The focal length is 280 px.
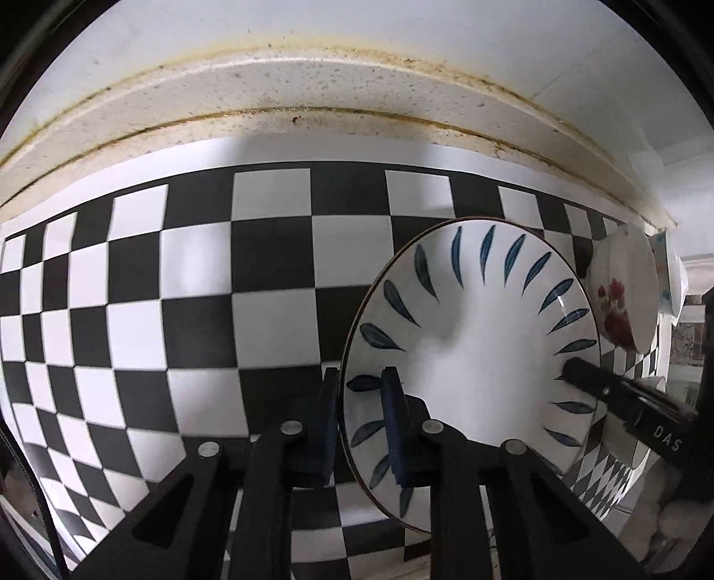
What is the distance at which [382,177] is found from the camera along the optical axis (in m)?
0.139

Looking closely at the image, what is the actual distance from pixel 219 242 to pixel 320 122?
0.090 meters

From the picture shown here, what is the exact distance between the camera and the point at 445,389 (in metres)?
0.134

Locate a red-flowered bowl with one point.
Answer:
(625, 290)

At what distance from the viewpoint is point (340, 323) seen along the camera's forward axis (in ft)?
0.432

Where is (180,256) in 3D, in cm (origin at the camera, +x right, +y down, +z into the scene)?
(-9.1, -2.4, 11.7)

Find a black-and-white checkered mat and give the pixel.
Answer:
(201, 304)

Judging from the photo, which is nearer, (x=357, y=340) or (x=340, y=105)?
(x=357, y=340)

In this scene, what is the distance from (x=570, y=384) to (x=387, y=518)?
149 mm

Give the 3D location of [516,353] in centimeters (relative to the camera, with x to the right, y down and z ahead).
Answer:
(9.7, 3.1, 14.4)

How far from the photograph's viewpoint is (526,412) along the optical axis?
141mm

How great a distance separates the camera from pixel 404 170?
14.2cm

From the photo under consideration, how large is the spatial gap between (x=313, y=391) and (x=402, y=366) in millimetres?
46

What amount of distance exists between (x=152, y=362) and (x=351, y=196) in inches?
5.45

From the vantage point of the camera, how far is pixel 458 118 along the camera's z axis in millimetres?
148

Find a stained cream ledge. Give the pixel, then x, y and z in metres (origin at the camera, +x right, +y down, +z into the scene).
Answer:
(313, 89), at (-0.027, -0.127, 0.124)

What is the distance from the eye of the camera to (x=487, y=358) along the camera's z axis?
0.460ft

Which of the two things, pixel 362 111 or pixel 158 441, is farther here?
pixel 362 111

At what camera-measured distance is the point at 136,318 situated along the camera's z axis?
0.110 metres

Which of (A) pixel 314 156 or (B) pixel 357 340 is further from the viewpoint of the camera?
(A) pixel 314 156
